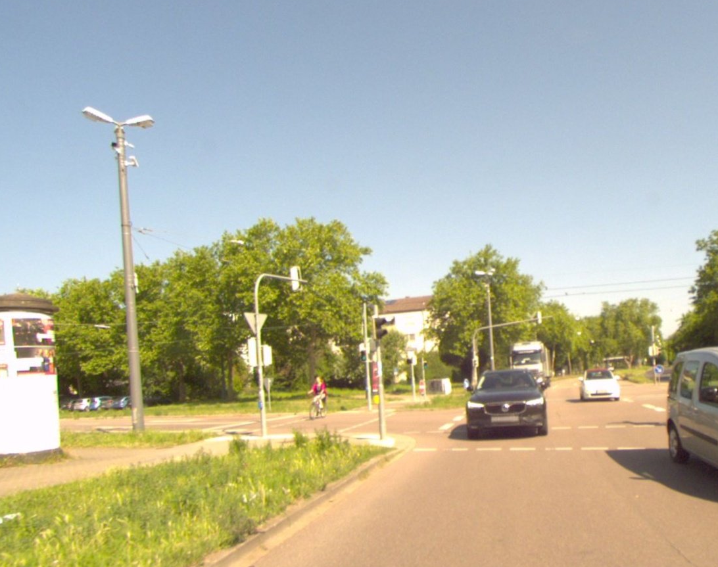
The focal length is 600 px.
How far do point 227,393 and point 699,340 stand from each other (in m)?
53.7

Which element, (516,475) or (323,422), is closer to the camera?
(516,475)

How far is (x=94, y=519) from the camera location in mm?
8044

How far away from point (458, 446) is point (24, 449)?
10.8 meters

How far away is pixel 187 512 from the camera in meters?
6.72

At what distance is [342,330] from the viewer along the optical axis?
52.1 metres

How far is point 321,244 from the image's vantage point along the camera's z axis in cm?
5268

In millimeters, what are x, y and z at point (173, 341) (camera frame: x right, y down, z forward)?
(-18418, 6630, 69217)

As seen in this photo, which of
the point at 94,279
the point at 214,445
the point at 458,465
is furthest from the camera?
the point at 94,279

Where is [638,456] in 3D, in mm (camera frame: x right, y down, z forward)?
(4914, 2998, 9463)

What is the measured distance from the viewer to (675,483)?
7098 mm

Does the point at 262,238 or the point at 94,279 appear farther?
the point at 94,279

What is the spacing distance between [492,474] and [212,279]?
5337 cm

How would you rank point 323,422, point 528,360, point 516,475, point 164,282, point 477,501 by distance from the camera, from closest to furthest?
point 477,501, point 516,475, point 323,422, point 528,360, point 164,282

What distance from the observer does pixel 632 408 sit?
60.4ft

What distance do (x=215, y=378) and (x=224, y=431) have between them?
57.9 m

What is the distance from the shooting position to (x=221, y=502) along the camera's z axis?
23.8ft

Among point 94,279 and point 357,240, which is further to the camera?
point 94,279

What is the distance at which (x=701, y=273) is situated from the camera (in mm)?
49816

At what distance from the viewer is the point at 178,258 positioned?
73412 millimetres

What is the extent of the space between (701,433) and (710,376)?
162cm

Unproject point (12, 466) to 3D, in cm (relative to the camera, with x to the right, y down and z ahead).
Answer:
(-809, 459, 1633)

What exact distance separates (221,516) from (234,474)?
3317 millimetres
